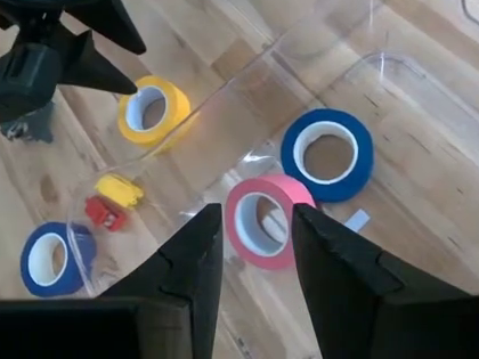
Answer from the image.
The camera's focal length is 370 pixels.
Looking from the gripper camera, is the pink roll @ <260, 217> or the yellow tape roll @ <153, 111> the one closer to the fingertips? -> The pink roll.
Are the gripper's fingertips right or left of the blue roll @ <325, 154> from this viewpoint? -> Left.
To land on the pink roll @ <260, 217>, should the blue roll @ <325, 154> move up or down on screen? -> Down.
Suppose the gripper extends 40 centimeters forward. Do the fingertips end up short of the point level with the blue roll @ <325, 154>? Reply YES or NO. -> NO.
